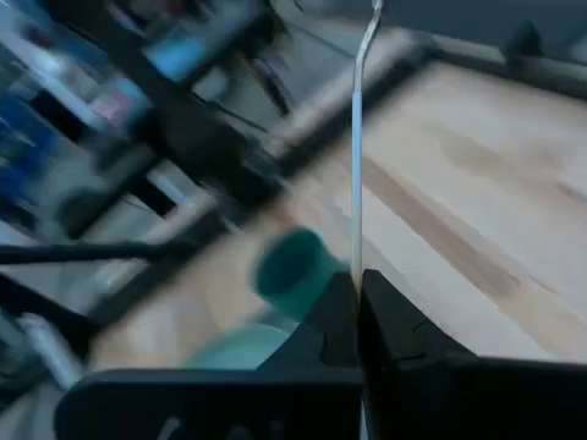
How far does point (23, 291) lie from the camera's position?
2.058 ft

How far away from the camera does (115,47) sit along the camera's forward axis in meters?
0.523

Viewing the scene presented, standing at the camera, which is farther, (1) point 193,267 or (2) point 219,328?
(1) point 193,267

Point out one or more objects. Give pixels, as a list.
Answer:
- spoon (355, 172)
- thin silver stem (355, 208)

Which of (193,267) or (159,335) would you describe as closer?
(159,335)

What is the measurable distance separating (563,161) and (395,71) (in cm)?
37.5

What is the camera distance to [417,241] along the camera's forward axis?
44.2 cm

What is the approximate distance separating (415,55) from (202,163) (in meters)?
0.417

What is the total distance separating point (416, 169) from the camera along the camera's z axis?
20.54 inches

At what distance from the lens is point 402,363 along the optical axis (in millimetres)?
59

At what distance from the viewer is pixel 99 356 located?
2.264 ft

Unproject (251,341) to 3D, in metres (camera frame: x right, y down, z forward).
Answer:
(-0.047, 0.137, 0.446)

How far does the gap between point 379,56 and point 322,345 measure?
800mm

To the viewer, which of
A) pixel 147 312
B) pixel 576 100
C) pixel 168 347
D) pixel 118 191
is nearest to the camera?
pixel 576 100

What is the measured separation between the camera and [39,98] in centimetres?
192.9

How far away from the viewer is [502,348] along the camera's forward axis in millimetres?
318

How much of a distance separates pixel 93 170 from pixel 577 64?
4.056ft

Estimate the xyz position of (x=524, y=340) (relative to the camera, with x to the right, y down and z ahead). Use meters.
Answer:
(0.187, 0.098, 0.312)
